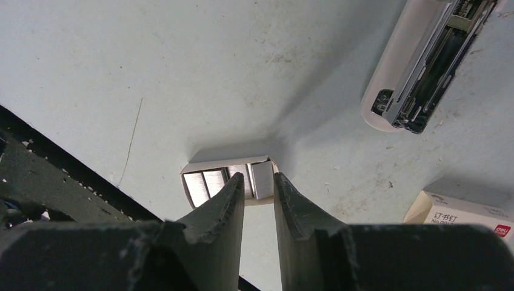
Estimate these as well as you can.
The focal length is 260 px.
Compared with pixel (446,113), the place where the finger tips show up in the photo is lower.
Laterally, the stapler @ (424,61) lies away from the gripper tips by 0.07 m to the right.
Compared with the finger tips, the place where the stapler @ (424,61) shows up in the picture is higher.
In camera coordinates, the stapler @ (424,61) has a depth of 0.11 m.
